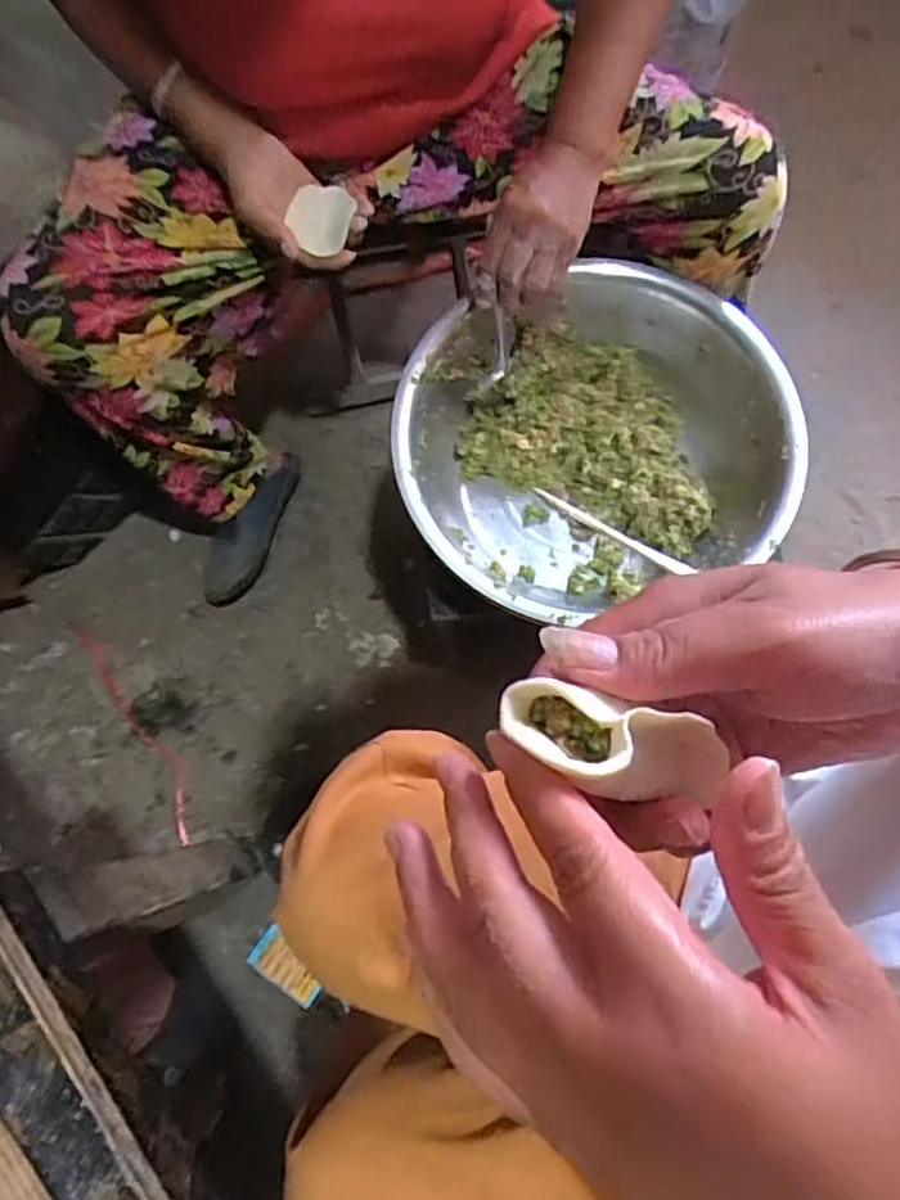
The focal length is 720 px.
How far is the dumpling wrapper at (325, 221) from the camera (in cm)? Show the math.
Edge pixels: (318, 184), (318, 258)
True size ≈ 6.4 cm
Apparent size = 258 - 184 = 74 px
Distance from the camera = focal length × true size / apparent size = 720 × 6.4 / 74 = 62.3 cm
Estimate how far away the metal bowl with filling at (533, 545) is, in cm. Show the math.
Edge pixels: (390, 443), (808, 443)
True size ≈ 37.6 cm
Apparent size = 808 - 390 = 418 px
Distance from the camera = focal length × true size / apparent size = 720 × 37.6 / 418 = 64.8 cm
